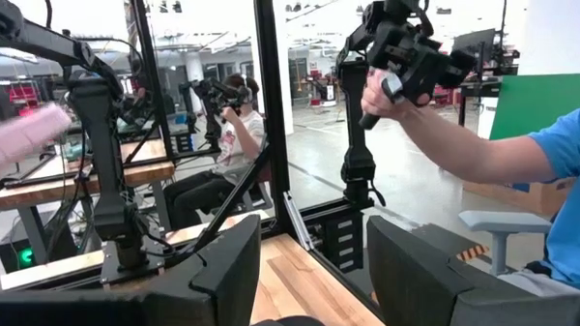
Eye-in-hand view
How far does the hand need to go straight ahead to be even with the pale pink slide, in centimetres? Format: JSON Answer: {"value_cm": 19.7}
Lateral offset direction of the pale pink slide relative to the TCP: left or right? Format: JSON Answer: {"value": "left"}
